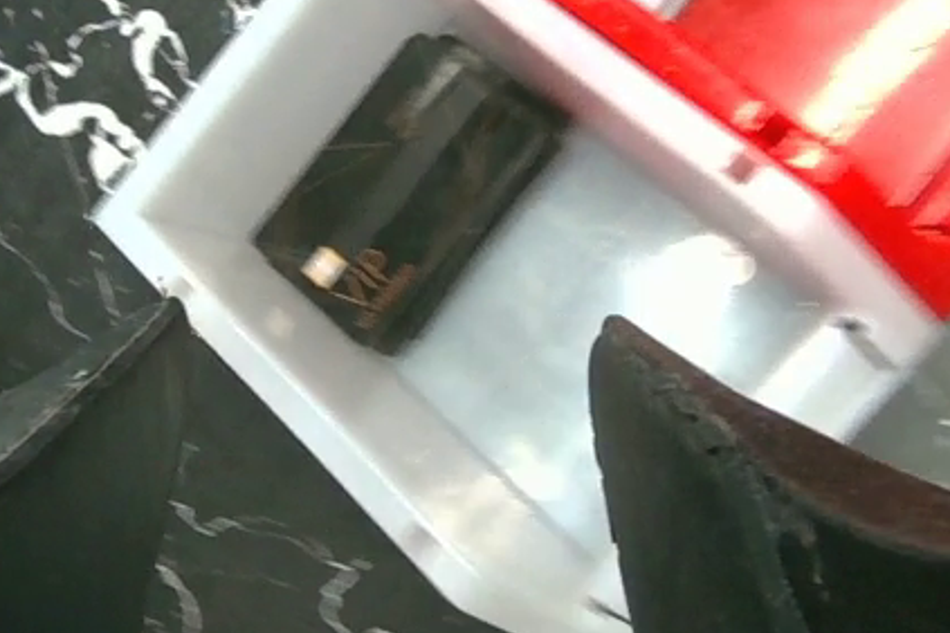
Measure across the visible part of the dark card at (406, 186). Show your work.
Actual span ≈ 5.7 cm
Edge pixels: (337, 134), (480, 242)
Span in the image = √((480 - 337)² + (242 - 134)²) = 179 px
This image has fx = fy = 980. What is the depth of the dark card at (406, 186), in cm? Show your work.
Depth = focal length × actual span / span in the image = 980 × 5.7 / 179 = 31.2 cm
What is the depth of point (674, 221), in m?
0.288
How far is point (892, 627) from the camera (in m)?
0.060
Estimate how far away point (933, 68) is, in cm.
27.1
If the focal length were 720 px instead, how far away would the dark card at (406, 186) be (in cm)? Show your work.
Depth = focal length × actual span / span in the image = 720 × 5.7 / 179 = 22.9 cm
